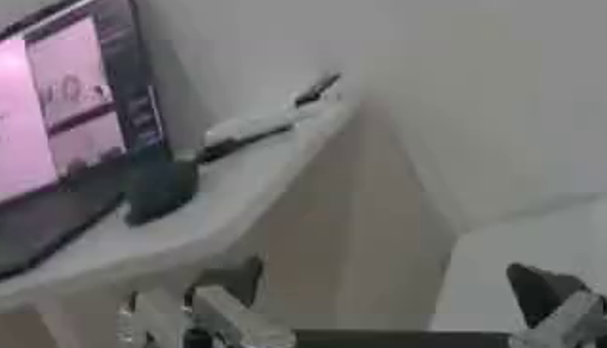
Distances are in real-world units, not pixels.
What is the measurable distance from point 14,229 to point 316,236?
34.8 cm

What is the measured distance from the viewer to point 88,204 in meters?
0.694

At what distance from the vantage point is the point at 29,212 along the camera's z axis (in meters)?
0.787

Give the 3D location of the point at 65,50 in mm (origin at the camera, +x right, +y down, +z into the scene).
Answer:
(-306, -162, 834)

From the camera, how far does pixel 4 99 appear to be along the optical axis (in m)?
0.891

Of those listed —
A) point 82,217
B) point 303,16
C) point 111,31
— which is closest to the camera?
point 82,217

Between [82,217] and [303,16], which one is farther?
[303,16]

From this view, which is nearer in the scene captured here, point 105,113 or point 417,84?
point 417,84

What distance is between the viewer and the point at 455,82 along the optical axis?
67.9 centimetres

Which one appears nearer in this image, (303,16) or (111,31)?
(303,16)

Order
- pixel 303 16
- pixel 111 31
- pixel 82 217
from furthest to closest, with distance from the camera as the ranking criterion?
pixel 111 31 > pixel 303 16 > pixel 82 217

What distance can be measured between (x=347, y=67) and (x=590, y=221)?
1.031 feet

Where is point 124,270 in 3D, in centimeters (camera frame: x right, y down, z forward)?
(-13.2, 7.1, 49.2)

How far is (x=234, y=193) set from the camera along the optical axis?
52.8 centimetres

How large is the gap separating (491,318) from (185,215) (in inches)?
11.10

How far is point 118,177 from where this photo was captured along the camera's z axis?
0.753 meters

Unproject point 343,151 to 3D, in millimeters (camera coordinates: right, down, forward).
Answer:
(50, -29, 760)

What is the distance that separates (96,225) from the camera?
2.073 feet

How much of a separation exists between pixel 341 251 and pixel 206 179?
0.262 m

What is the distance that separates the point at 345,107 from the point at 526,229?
23.9 cm

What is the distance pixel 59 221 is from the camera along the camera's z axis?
0.670m

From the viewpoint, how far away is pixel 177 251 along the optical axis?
46.3cm

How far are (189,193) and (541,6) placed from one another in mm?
393
